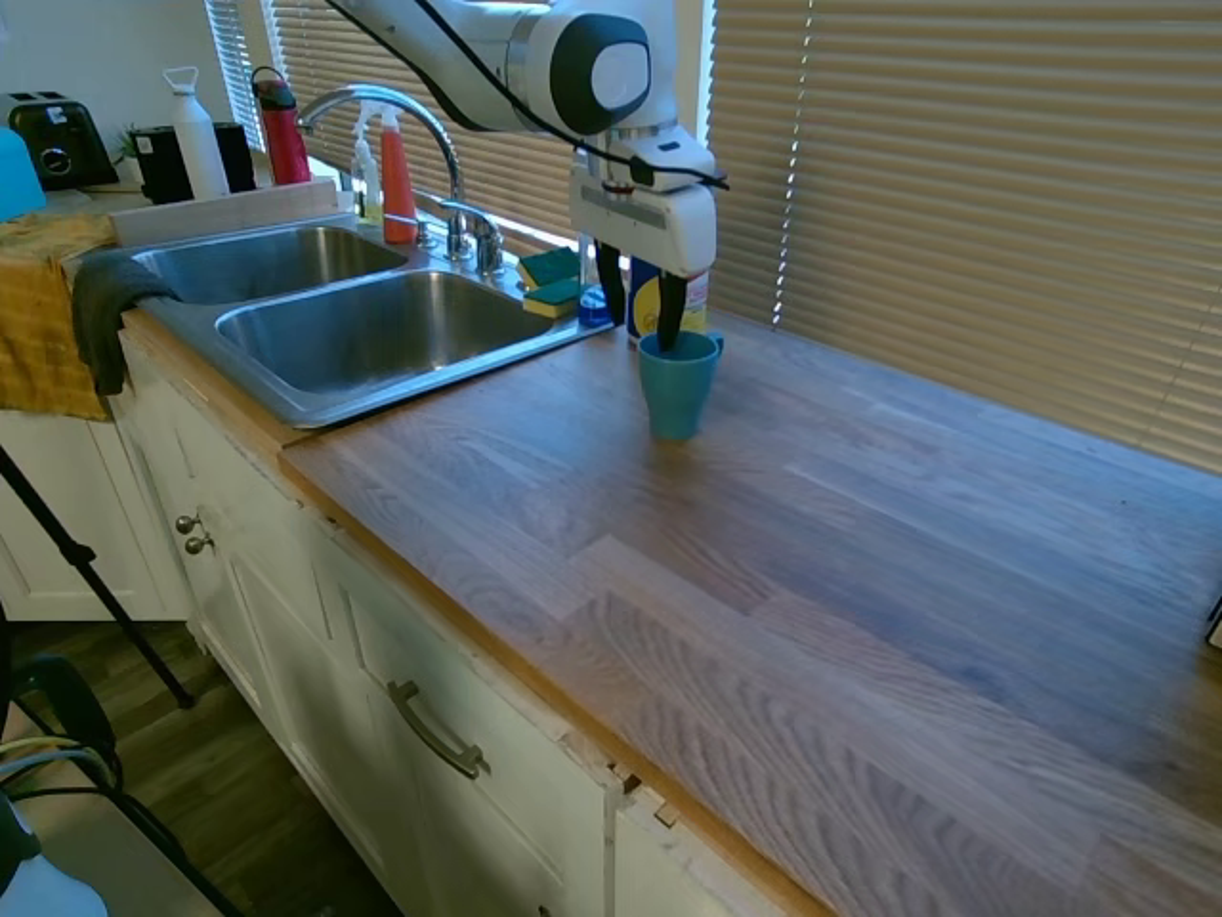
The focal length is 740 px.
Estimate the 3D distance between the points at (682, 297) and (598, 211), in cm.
12.4
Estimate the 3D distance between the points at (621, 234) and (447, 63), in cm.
21.8
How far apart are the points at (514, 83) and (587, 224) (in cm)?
22.2
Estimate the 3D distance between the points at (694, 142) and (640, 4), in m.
0.116
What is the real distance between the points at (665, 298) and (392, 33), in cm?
31.9
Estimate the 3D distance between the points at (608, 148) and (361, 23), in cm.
21.6
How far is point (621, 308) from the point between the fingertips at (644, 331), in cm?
4.2
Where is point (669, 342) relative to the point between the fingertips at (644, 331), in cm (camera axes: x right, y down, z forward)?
2.4, 1.8, -3.9
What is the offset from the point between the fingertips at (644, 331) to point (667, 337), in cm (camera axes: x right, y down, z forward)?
2.1, 1.4, -4.6
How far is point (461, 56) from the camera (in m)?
0.588
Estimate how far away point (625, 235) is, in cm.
72.6
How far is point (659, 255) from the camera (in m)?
0.690
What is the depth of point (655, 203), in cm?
66.1
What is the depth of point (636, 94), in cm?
58.6
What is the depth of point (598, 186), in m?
0.732
